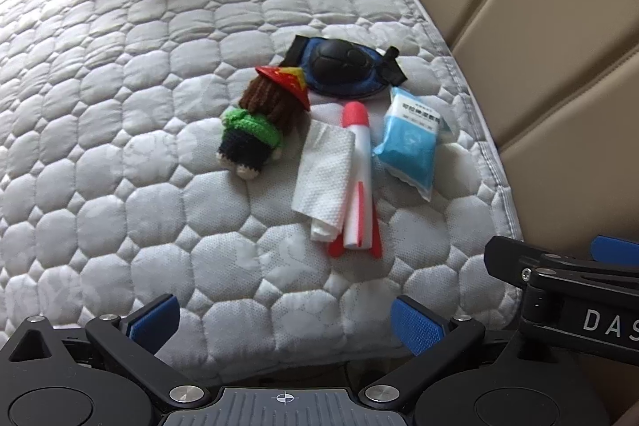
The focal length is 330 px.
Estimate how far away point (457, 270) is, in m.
0.340
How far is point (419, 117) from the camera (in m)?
0.333
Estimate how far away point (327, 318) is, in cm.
32.9
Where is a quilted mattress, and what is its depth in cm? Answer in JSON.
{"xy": [89, 61], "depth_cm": 40.5}
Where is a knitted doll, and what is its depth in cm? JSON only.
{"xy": [274, 102], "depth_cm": 32.7}
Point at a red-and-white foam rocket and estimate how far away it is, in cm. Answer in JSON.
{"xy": [361, 229], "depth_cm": 30.8}
